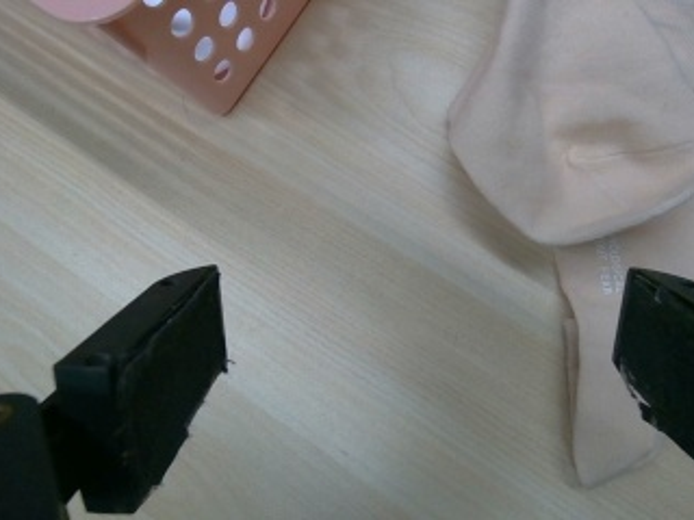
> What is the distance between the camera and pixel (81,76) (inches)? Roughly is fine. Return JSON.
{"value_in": 9}
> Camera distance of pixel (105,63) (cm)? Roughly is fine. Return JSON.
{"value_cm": 22}
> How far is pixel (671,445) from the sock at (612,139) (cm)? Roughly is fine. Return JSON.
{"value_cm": 11}
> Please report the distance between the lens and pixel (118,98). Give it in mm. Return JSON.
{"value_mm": 220}
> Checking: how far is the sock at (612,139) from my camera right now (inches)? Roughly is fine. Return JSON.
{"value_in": 7}
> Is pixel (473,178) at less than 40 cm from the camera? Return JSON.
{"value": true}
